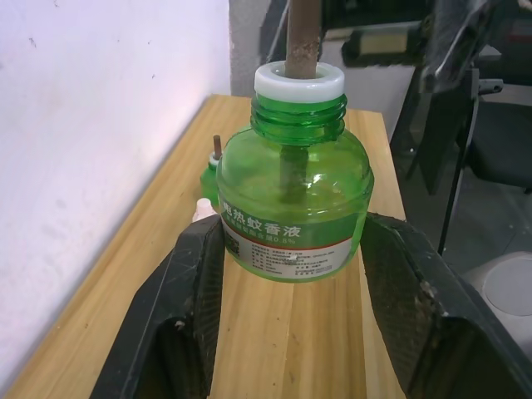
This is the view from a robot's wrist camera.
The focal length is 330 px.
The bottle at <294, 174>: how wide?
A) 2.0 cm
B) 8.3 cm
C) 4.1 cm
D) 16.9 cm
C
